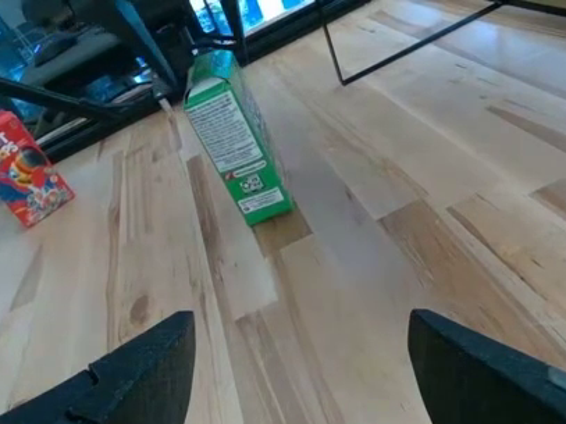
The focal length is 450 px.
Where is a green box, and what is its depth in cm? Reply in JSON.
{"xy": [220, 104], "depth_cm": 31.8}
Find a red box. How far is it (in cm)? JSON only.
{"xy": [0, 152], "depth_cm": 52.8}
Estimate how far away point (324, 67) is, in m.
0.583
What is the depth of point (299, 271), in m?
0.328
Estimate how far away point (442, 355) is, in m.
0.088
